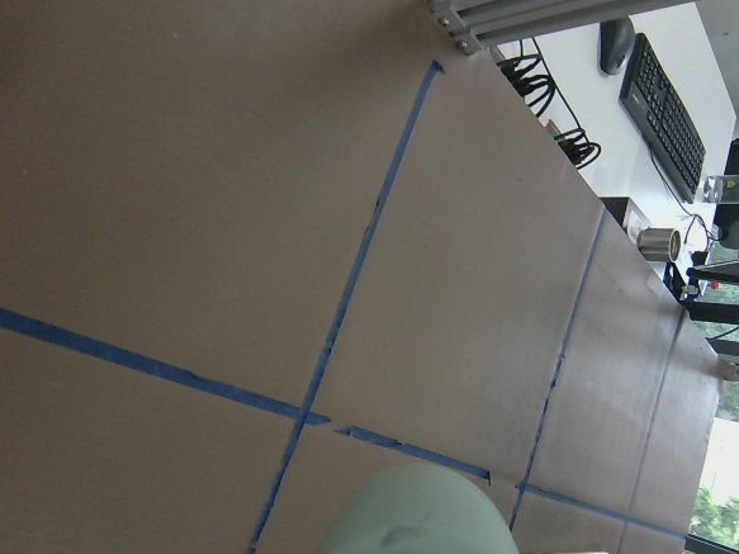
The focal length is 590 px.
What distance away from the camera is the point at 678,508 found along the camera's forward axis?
120.3 centimetres

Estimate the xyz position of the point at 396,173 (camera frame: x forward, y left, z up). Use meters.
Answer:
(0.525, -0.024, 0.092)

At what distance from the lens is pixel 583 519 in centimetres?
87.3

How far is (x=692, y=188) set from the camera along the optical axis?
1.353 meters

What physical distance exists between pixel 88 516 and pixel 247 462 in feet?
0.374

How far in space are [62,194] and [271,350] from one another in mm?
181

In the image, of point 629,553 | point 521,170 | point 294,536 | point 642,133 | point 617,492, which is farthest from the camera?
point 642,133

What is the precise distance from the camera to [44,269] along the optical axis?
331mm

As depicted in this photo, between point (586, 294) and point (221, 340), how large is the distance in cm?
56.8

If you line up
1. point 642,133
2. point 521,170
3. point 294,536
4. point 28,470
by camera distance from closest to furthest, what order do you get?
1. point 28,470
2. point 294,536
3. point 521,170
4. point 642,133

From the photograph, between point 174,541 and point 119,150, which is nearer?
point 119,150

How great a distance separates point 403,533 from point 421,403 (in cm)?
43.5

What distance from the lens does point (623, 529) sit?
989 mm

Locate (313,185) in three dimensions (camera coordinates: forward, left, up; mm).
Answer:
(461, 43, 71)

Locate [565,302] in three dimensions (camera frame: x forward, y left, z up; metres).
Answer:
(0.772, -0.258, -0.033)

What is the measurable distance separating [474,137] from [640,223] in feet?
1.787

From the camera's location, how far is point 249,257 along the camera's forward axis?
0.425m

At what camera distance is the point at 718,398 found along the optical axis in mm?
1337

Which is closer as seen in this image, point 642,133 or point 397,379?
point 397,379

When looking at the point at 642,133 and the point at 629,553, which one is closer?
the point at 629,553

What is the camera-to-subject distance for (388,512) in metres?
0.157

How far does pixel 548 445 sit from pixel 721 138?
118.5 centimetres

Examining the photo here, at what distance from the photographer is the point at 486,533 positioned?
160mm
